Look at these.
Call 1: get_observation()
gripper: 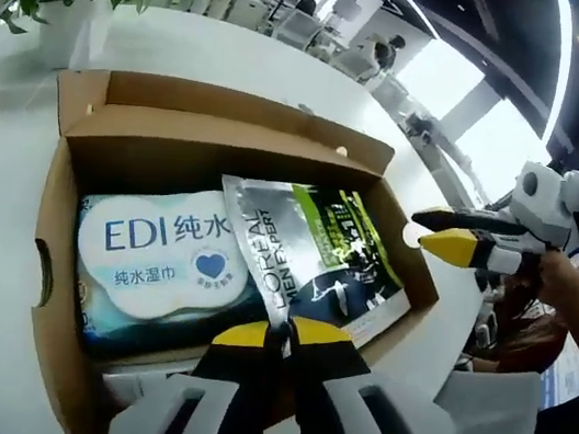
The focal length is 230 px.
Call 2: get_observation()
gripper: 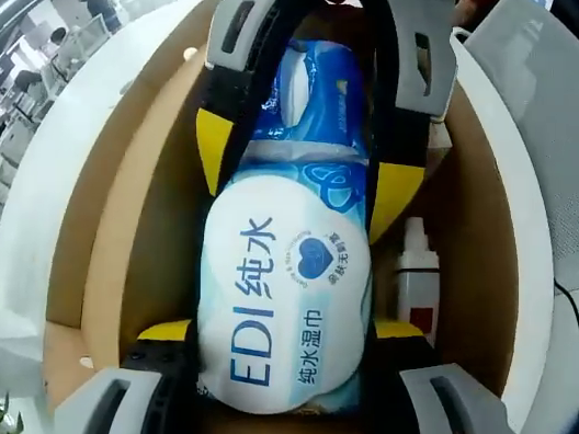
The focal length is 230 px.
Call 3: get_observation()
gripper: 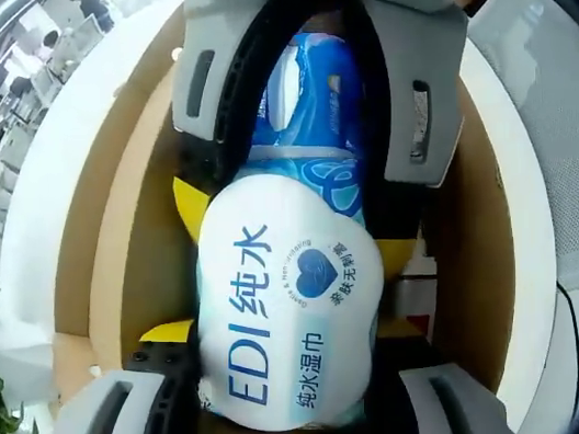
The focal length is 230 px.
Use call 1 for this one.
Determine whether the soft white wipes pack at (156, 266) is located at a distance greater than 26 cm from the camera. No
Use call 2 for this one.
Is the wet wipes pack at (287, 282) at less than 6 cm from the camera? No
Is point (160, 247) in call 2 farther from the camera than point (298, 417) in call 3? Yes
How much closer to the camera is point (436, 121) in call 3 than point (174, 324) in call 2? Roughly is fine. 3 cm
